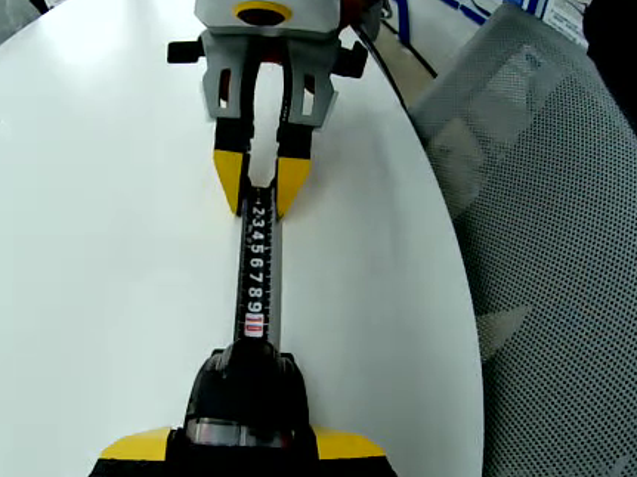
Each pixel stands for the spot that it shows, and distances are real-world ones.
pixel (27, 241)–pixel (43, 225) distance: 21 mm.
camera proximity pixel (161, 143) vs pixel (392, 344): Pixel (392, 344).
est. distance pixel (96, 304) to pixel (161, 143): 160 mm.
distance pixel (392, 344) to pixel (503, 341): 111 mm.
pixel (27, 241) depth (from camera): 183 mm.
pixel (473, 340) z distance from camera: 203 mm.
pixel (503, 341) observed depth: 217 mm.
